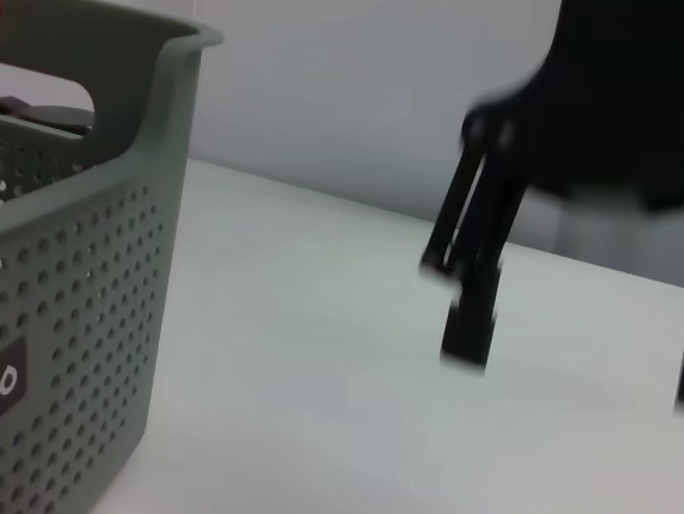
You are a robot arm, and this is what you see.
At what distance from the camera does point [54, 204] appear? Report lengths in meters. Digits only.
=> 0.242
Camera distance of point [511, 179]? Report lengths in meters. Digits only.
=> 0.277
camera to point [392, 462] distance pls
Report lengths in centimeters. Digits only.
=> 43.4
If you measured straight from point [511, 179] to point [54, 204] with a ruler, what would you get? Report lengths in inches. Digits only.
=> 5.5
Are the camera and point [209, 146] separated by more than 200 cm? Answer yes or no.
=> No
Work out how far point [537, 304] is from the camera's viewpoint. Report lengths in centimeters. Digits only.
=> 69.2
